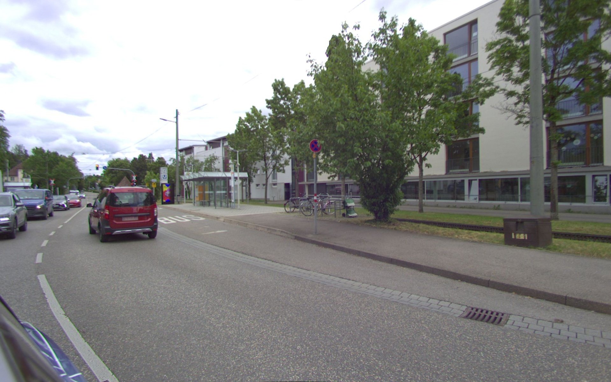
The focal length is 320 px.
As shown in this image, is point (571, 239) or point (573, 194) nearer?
point (571, 239)

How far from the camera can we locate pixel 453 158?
26.2m

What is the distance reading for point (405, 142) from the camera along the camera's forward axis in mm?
11741

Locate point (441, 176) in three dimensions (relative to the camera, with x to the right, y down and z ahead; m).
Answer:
(10.22, -0.95, 23.02)

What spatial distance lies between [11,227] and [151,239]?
514cm

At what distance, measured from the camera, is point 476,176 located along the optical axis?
2109 cm

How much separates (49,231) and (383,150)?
13.4 meters

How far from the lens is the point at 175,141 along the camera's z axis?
1384 inches

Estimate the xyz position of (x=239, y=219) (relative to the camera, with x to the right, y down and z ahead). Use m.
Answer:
(-2.81, 1.35, 14.64)

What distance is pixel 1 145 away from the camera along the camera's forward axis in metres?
54.2

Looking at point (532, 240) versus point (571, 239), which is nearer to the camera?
point (532, 240)

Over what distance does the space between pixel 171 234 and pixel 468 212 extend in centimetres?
1600

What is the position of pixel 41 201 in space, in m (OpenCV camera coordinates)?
(-15.70, 0.71, 19.20)

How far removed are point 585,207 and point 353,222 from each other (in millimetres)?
13221

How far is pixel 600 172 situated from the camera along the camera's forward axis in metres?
15.9

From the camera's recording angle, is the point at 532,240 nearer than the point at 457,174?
Yes

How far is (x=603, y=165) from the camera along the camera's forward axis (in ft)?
51.9

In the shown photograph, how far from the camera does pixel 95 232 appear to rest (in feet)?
38.2

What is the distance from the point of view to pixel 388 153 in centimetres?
1003

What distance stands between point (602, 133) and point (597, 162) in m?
1.52

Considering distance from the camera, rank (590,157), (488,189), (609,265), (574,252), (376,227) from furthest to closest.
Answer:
(488,189) > (590,157) > (376,227) > (574,252) > (609,265)

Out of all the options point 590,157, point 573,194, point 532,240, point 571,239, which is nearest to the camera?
point 532,240

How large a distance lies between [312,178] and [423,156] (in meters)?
30.6
